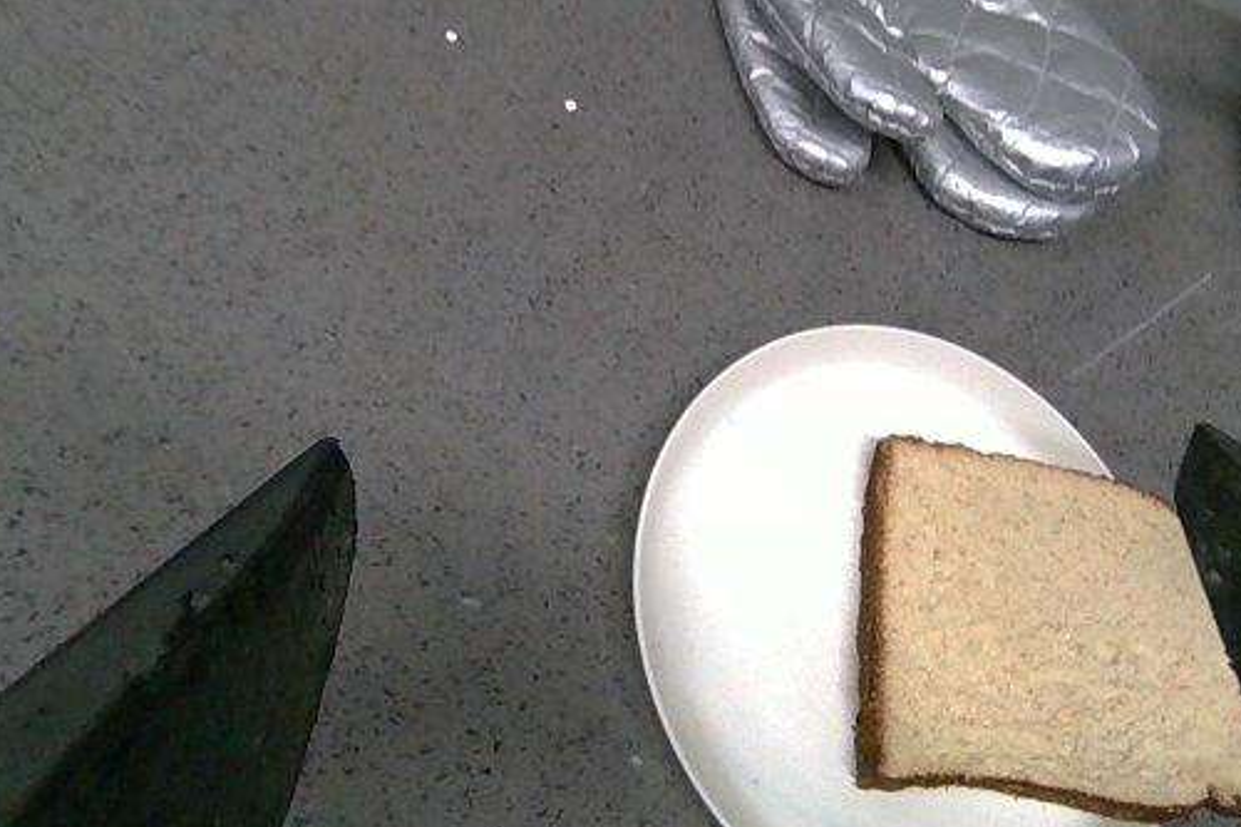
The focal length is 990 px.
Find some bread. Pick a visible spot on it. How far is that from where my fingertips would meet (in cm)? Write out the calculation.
Where the fingertips would meet: at (762, 465), depth ≈ 10.2 cm
Bread: at (1046, 661), depth ≈ 30.7 cm
Forward = object depth − fingertip depth = 30.7 − 10.2 = 20.5 cm
Right of the fingertips ≈ 11.0 cm
Down from the fingertips ≈ 9.9 cm
Distance = √(forward² + right² + down²) = √(20.5² + 11.0² + 9.9²) = 25.3 cm
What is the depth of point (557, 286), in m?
0.35
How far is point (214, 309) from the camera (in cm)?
30.9
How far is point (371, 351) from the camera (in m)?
0.32
